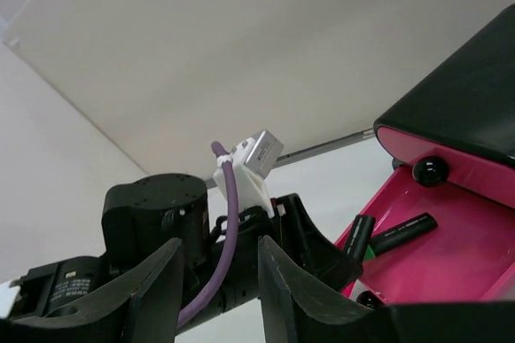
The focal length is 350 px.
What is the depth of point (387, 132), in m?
0.369
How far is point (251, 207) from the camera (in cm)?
28.8
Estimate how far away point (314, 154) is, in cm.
76.6
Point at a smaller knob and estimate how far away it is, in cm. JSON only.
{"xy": [431, 171], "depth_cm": 31.8}
